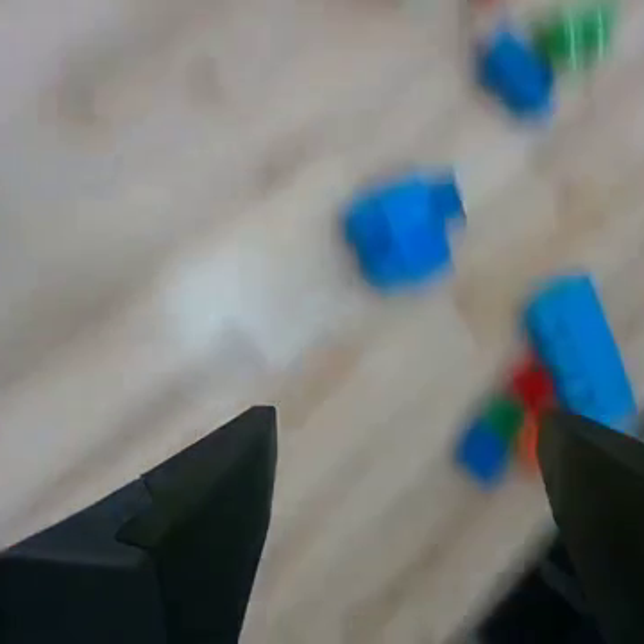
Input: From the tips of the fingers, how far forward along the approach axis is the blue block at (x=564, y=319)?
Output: 334 millimeters
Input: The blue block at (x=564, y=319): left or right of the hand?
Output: right
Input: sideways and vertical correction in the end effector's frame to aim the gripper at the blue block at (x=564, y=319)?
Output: right 151 millimeters, then down 94 millimeters
